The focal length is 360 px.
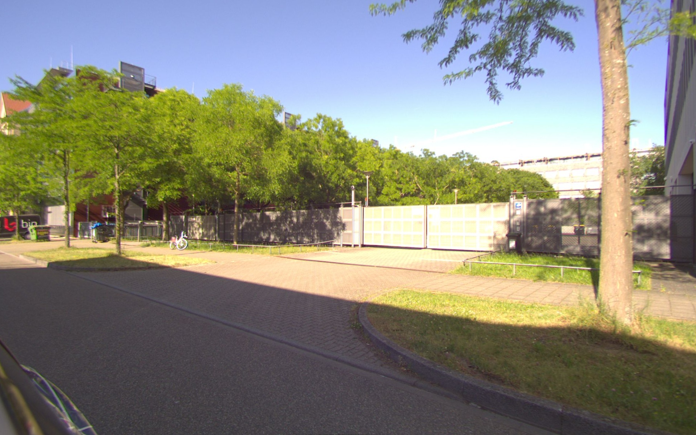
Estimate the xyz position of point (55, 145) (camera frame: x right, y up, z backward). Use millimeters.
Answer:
(-14458, 3444, -17725)

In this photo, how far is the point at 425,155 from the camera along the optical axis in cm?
3666

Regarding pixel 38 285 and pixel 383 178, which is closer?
pixel 38 285

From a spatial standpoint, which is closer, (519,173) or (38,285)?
(38,285)

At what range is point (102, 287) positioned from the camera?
877 cm

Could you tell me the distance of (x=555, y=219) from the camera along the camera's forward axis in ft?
46.0

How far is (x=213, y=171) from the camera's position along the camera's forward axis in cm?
1819

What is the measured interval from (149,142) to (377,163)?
12139 mm

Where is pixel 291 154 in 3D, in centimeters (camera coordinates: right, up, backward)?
(-261, 282, -1671)

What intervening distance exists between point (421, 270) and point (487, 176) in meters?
31.9

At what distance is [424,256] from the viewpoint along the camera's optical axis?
46.4ft

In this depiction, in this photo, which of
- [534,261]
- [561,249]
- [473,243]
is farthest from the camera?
[473,243]

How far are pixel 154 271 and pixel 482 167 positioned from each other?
3527 cm

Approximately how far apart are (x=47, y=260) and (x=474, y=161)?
118 feet

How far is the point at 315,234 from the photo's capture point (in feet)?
73.0

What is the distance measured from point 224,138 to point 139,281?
8376mm

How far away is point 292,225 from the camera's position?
23.7 m

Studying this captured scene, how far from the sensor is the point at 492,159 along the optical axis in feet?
158

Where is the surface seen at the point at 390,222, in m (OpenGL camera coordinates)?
(2.21, -0.26, -18.99)

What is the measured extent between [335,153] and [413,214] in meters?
7.18

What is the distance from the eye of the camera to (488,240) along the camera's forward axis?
15778 mm

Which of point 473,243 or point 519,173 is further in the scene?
point 519,173

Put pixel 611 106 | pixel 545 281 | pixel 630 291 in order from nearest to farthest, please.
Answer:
pixel 611 106 < pixel 630 291 < pixel 545 281
